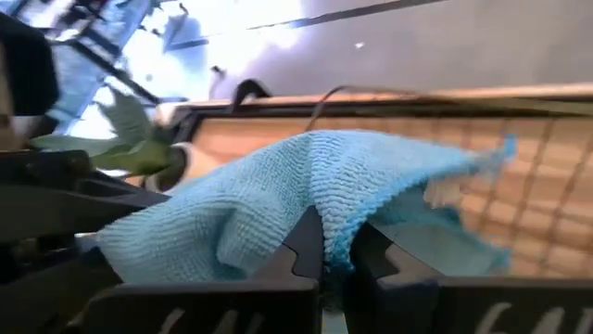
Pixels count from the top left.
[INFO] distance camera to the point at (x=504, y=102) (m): 0.36
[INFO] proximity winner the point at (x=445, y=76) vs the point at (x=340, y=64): point at (x=445, y=76)
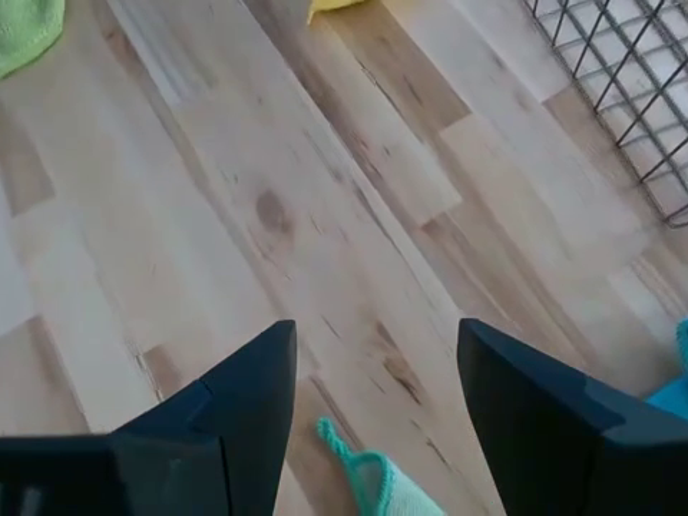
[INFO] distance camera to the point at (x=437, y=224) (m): 0.30
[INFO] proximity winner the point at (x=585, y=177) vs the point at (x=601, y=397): point at (x=601, y=397)
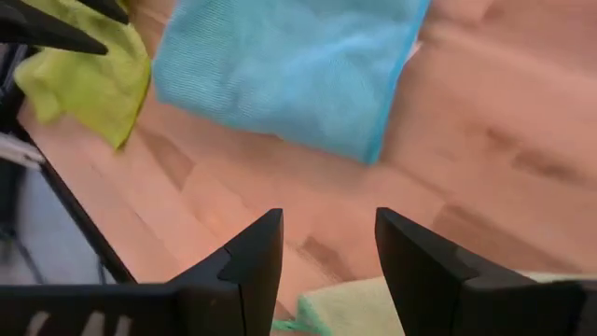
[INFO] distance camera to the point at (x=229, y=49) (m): 0.23
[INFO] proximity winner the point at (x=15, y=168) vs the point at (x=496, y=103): point at (x=496, y=103)
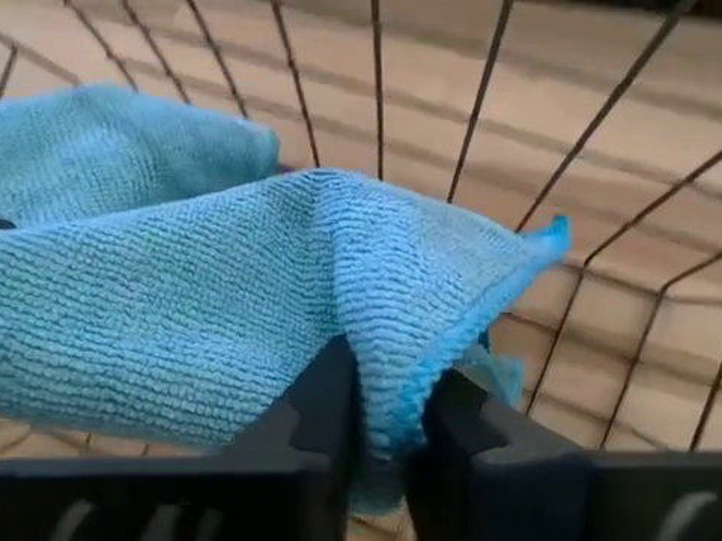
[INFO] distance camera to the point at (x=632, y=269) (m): 0.20
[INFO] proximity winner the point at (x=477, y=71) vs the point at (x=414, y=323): point at (x=414, y=323)
